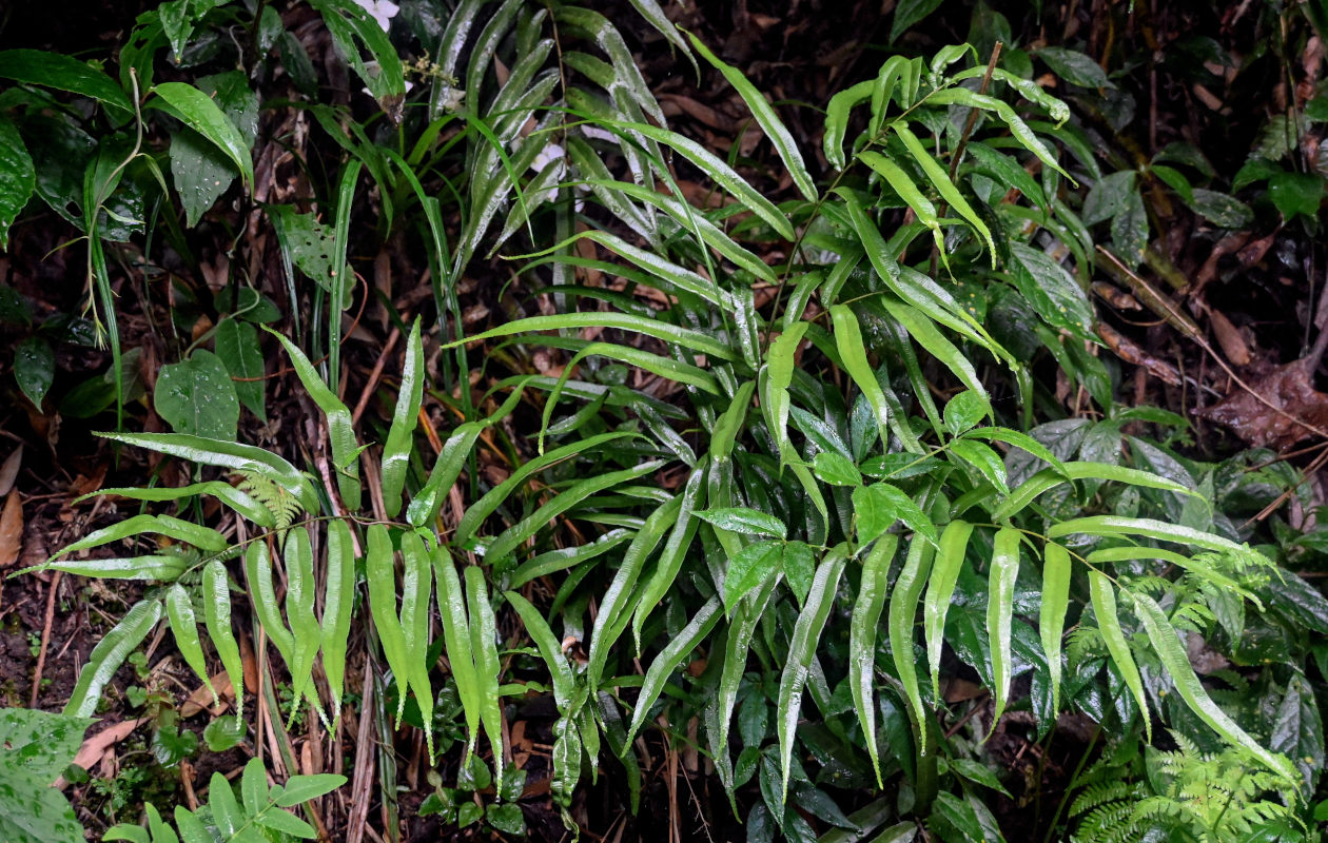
Looking at this photo, would you say the narrow green leaf seen at (611, 322) is nearer to the camera than the spot at (1170, 308)? Answer: Yes.
Which lies at a shorter distance from the camera: the light green new leaf seen at (867, 639) or the dry brown leaf seen at (102, 745)? Answer: The light green new leaf.
Need the camera-distance difference: the spot at (765, 44) minus the dark green leaf seen at (198, 397). Measure in centimetres. Answer: Approximately 44.1 cm.
how far away is the thin brown stick seen at (45, 638) from the camera in this shot
Measure in centimetres. Answer: Approximately 97.6 cm.
Which one is closer to the lens, the spot at (1237, 133) or the spot at (404, 624), in this image? Answer: The spot at (404, 624).
How long would a straight line from the twig seen at (964, 139) to the light green new leaf seen at (867, 639) be (centimetres)? Answer: Approximately 35.5 cm.
what is distance of the twig seen at (964, 139) to the camera
Measure in centimetres. Answer: Approximately 85.3 cm.
